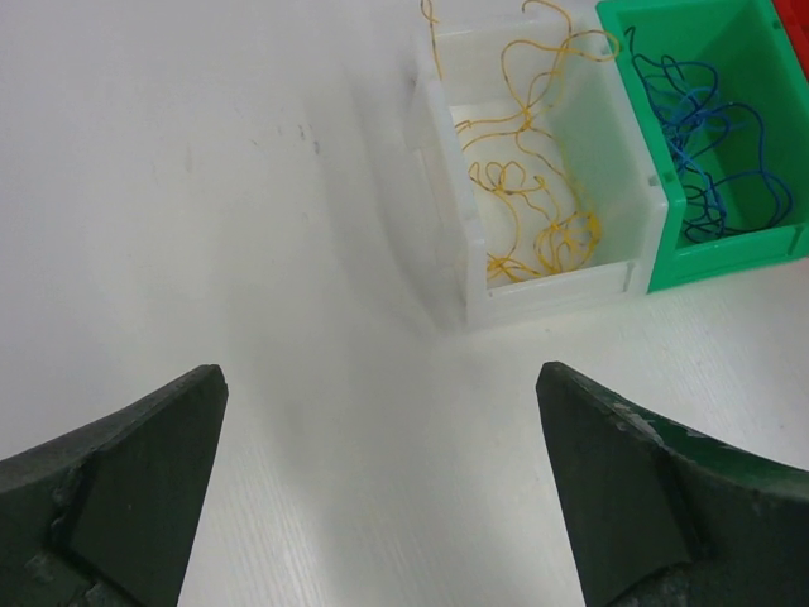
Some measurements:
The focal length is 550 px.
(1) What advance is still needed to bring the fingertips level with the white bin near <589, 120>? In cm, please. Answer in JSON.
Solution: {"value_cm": 23.2}
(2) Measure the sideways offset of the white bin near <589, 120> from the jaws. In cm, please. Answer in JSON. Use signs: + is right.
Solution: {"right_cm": 13.3}
